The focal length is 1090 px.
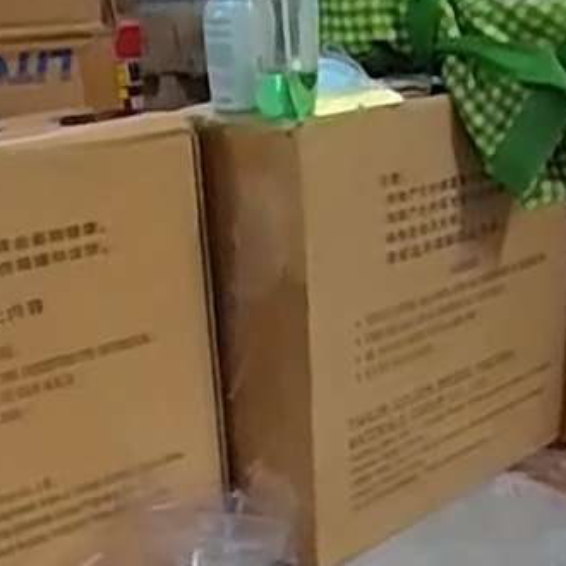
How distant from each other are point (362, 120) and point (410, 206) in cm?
6.6

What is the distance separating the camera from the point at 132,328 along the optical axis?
62.3cm

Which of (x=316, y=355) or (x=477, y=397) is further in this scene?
(x=477, y=397)

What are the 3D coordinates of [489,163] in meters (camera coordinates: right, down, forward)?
(0.126, -0.072, 0.679)

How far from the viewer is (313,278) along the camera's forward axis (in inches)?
24.10

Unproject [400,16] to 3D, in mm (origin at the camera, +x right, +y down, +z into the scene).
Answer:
(73, -165, 695)

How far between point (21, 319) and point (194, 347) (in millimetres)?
115

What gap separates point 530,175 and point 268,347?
0.195 metres

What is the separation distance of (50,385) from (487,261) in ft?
0.992

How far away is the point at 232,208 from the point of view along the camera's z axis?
0.636m

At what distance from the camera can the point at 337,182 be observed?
1.991ft

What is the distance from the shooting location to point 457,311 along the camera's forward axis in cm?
71.6

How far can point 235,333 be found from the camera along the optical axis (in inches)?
25.86

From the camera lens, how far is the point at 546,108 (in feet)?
2.170

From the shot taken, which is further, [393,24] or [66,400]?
[393,24]

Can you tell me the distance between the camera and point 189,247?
2.071 ft

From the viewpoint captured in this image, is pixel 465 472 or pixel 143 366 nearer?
pixel 143 366

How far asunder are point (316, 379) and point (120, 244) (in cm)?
13.6

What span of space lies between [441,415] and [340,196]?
0.633ft

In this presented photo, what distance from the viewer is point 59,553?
606 millimetres

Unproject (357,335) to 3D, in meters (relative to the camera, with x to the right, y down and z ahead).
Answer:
(0.044, 0.031, 0.647)
